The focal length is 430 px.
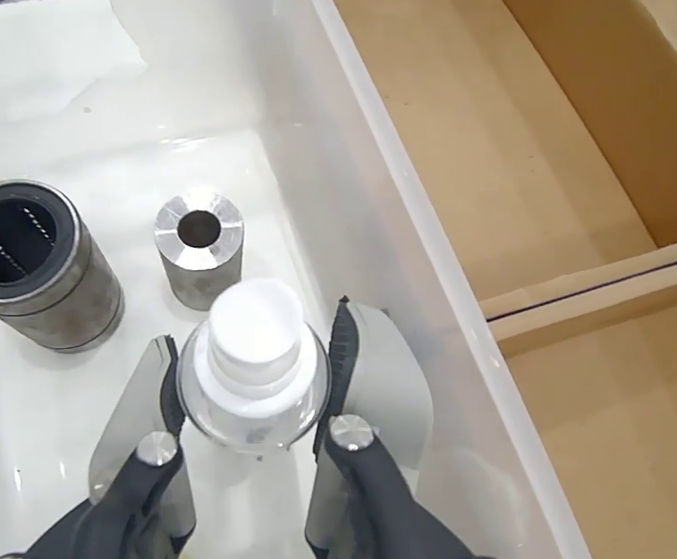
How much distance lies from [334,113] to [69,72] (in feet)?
0.410

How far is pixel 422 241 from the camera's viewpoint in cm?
14.4

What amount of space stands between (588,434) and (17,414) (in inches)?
11.28

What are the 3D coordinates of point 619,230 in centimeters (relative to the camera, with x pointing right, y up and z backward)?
(17.0, 2.9, -28.8)

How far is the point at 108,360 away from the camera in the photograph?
0.193 m

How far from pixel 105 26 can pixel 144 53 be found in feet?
0.069

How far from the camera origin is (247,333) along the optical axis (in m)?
0.083

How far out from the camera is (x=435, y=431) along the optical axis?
0.520 feet

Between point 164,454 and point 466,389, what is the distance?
95mm

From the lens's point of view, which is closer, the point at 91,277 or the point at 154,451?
the point at 154,451

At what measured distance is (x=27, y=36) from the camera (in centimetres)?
16.8

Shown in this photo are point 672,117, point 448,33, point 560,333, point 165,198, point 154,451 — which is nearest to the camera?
point 154,451

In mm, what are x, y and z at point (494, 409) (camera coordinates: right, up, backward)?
(45, -38, -128)

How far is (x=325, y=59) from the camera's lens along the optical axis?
17.7 cm

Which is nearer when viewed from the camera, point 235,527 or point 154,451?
point 154,451

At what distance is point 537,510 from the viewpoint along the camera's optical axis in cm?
11.8

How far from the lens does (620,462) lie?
0.227 meters

